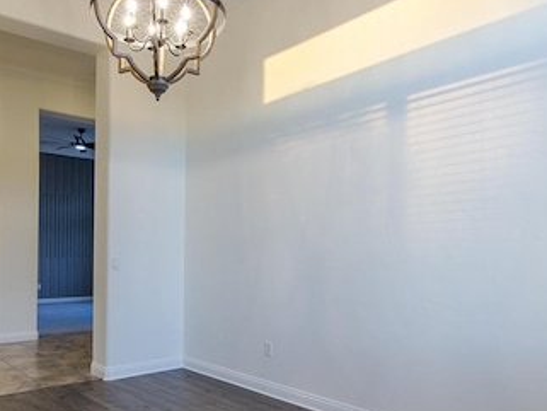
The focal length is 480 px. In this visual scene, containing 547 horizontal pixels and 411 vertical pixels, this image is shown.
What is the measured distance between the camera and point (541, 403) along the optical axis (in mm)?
2652

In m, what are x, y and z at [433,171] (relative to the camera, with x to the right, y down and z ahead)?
(0.98, -0.19, 3.21)

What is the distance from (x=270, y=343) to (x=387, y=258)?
4.41 feet

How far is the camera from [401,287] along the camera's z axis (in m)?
3.28

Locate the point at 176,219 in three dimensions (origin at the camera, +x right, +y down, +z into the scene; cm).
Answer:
(-103, 16, 495)

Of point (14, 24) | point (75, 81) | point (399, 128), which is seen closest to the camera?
point (399, 128)

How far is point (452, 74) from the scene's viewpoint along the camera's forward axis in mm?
3204

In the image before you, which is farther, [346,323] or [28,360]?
[28,360]

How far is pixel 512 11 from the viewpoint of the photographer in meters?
3.03

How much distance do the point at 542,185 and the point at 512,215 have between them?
0.21 meters

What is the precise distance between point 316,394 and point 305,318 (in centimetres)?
60

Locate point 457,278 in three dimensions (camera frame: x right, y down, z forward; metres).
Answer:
(1.10, 0.47, 3.04)

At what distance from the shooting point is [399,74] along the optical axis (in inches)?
136

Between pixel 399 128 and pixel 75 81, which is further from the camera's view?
pixel 75 81

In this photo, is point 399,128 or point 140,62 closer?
point 399,128

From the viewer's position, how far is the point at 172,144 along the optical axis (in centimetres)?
498

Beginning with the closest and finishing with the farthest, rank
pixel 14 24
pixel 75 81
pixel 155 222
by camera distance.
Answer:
pixel 14 24
pixel 155 222
pixel 75 81

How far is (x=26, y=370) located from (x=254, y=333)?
2366mm

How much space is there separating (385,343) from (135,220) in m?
2.62

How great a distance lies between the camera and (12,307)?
5.88m

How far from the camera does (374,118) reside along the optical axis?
3.55m

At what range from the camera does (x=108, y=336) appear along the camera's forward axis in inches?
169

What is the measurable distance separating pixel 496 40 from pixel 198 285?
317 cm
